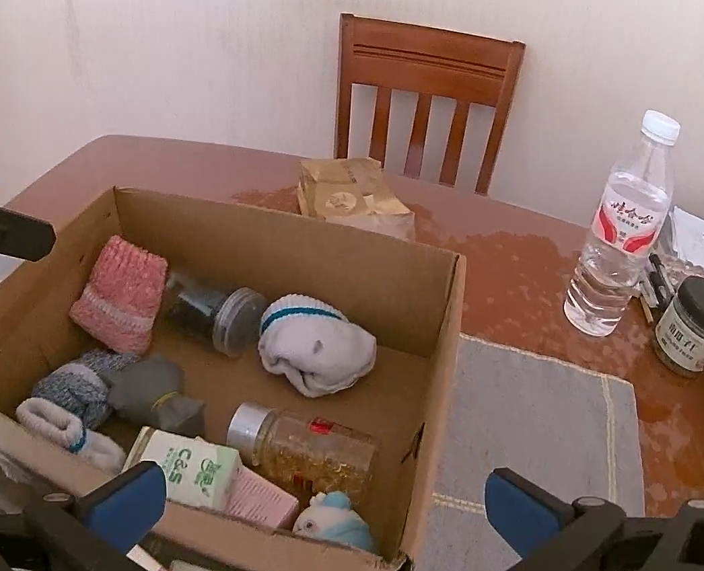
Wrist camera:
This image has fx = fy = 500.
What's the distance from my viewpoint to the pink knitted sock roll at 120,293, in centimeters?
34.6 centimetres
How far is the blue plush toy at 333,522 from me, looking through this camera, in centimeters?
24.3 centimetres
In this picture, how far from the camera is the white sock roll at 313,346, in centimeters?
33.9 centimetres
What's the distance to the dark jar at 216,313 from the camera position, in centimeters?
36.0 centimetres
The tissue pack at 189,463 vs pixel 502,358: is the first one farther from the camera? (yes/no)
No
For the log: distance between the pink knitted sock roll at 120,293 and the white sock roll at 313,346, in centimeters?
15.1 centimetres
